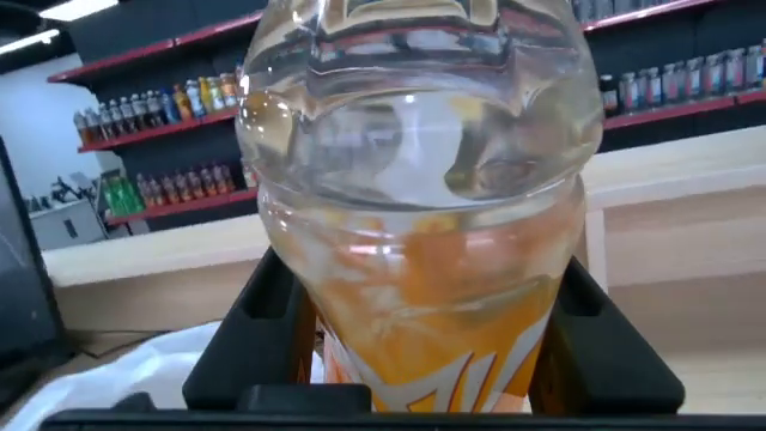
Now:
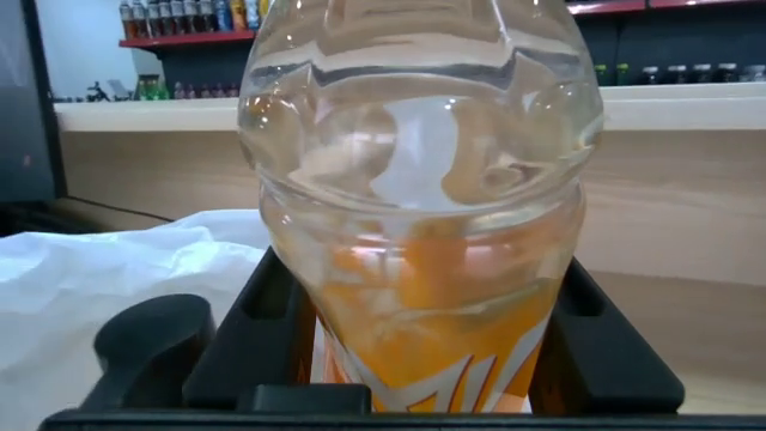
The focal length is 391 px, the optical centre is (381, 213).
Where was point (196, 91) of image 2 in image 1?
[157, 179]
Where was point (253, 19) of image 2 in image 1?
[197, 108]
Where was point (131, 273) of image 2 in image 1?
[114, 387]
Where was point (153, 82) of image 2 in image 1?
[115, 177]
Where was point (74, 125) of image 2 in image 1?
[62, 280]
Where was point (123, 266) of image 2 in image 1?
[110, 384]
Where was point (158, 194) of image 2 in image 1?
[130, 307]
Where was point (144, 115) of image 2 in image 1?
[110, 269]
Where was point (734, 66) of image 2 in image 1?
[613, 80]
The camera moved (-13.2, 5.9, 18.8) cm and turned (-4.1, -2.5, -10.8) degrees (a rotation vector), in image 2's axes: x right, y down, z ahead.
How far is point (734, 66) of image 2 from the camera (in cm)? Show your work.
In image 1: (613, 80)
Lens distortion: small
With the camera's turn undone = (613, 80) rotated by (4.1, 2.5, 10.8) degrees = (667, 94)
Disparity in x = 667 − 734 = -67 px
Pixels from centre = 667 − 381 = 286 px
Depth = (focal length × move right − pixels from centre × move ahead) ÷ disparity = (391 × (-13.2) − 286 × 18.8) ÷ (-67) = (-5161.2 − 5376.8) ÷ (-67) = -10538 ÷ (-67) = 157.3 cm
